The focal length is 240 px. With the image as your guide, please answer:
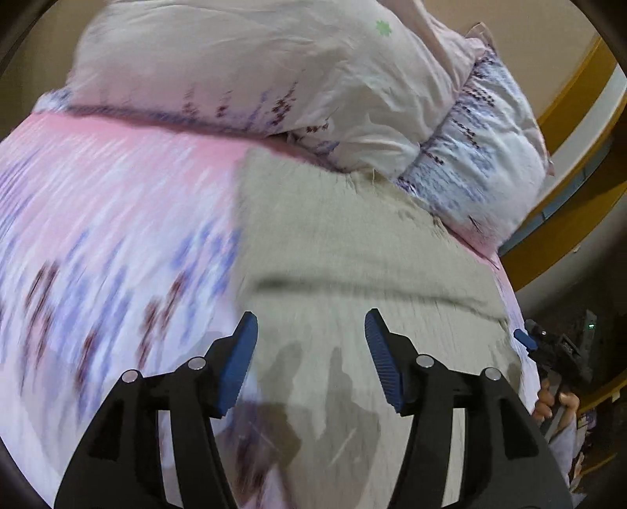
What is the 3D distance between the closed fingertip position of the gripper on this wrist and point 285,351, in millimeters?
31

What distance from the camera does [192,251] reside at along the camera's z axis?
0.517 feet

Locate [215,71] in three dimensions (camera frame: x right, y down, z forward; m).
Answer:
(-0.095, -0.181, 0.173)

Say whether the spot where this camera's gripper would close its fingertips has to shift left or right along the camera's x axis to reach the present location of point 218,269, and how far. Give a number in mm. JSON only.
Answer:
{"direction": "left", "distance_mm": 66}

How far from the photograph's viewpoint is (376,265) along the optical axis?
23.9 centimetres

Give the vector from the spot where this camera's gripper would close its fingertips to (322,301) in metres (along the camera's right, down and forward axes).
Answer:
(0.008, 0.000, 0.046)

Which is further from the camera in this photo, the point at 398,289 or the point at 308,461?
the point at 398,289

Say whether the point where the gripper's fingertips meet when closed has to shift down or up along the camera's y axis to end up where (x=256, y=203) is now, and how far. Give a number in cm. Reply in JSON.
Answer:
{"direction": "up", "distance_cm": 8.0}

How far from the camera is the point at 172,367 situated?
10.8cm

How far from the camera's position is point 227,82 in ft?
0.613

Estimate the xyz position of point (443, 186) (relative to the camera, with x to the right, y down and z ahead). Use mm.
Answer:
(229, -120, 366)

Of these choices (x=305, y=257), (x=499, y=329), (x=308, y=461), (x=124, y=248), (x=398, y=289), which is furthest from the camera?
(x=499, y=329)

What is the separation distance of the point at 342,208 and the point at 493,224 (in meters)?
0.393

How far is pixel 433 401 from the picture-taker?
0.180 feet

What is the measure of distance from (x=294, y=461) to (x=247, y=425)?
0.036m

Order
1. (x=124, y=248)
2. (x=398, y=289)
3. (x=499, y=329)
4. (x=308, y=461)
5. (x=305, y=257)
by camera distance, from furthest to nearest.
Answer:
1. (x=499, y=329)
2. (x=398, y=289)
3. (x=305, y=257)
4. (x=124, y=248)
5. (x=308, y=461)

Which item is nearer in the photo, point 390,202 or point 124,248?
point 124,248

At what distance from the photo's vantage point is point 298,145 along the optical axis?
0.301 metres

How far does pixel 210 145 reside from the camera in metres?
0.228

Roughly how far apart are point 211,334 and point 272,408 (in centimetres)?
5.8

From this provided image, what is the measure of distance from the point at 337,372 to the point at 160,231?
16.0 cm

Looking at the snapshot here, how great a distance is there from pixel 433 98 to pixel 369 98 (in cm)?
11.3

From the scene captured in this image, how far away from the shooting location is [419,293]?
25.4 cm

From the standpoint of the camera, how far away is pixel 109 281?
112mm

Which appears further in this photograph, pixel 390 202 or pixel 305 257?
pixel 390 202

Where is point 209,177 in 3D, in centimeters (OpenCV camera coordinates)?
(-9.7, -7.3, 20.5)

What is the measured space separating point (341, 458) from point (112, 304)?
170 millimetres
